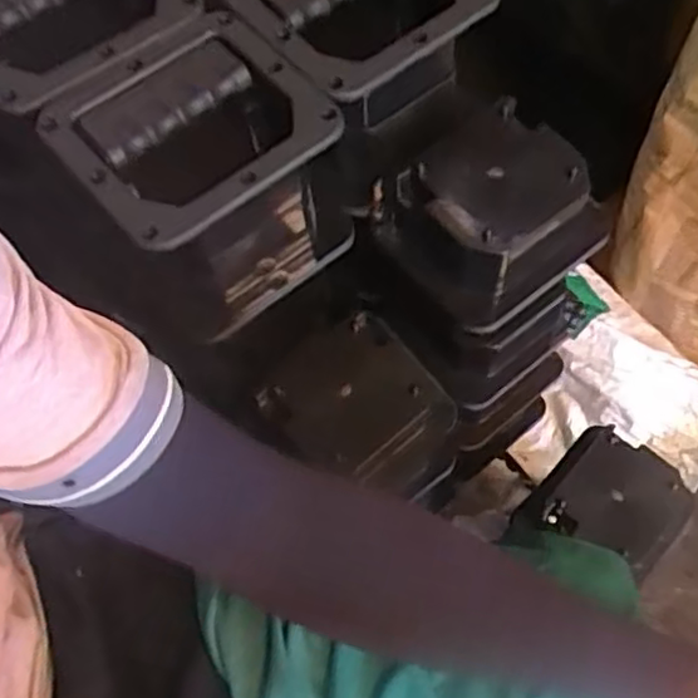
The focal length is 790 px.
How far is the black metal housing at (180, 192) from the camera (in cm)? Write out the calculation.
Opposite edges: (138, 54), (300, 285)
Physical span ≈ 19.4 cm
Span in pixels = √((300 - 138)² + (285 - 54)²) = 282 px
Depth = focal length × physical span / span in pixels = 790 × 19.4 / 282 = 54.3 cm
